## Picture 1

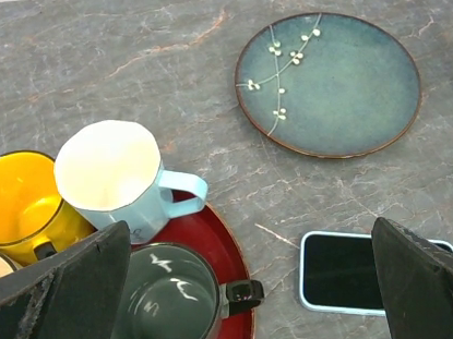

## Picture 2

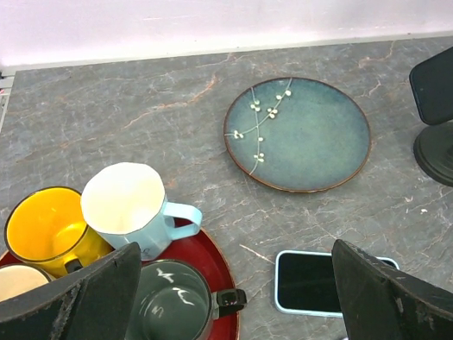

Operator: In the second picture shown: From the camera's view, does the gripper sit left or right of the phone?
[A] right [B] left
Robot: [B]
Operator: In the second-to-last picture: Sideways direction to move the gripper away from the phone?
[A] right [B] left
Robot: [B]
